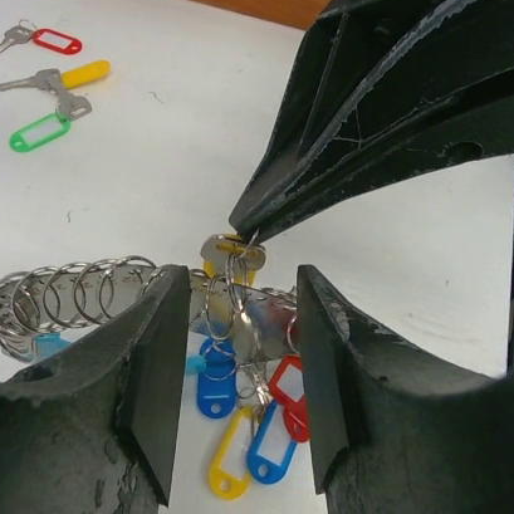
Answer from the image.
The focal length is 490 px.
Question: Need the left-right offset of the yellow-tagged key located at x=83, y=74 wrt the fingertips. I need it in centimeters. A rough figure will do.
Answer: left: 14

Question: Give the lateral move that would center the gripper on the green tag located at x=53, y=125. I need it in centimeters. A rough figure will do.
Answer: left: 15

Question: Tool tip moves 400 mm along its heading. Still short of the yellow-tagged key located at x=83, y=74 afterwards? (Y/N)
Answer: N

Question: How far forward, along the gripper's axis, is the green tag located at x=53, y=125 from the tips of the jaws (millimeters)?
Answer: 218

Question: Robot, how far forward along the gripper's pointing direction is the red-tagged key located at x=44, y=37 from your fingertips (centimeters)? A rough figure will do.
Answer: 33

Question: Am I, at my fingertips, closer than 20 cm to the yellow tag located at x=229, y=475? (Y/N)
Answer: Y

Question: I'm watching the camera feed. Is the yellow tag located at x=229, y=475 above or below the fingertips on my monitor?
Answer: below

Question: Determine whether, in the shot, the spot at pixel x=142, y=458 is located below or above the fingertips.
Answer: below

